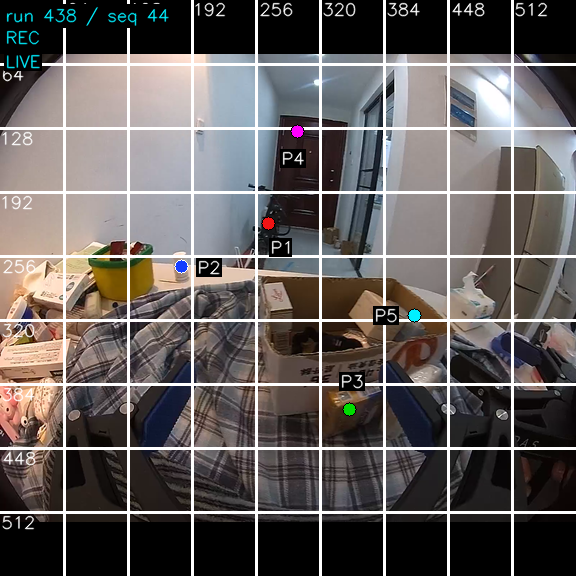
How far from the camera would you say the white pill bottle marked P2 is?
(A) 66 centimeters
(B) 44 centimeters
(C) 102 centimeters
(B)
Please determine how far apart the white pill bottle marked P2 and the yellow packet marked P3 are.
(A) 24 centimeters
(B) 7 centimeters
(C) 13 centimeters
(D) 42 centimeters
(D)
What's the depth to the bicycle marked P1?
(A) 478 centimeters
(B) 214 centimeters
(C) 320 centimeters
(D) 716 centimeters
(B)
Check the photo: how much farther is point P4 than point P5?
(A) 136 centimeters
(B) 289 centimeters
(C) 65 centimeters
(B)
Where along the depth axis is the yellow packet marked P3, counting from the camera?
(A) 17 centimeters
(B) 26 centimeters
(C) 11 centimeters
(A)
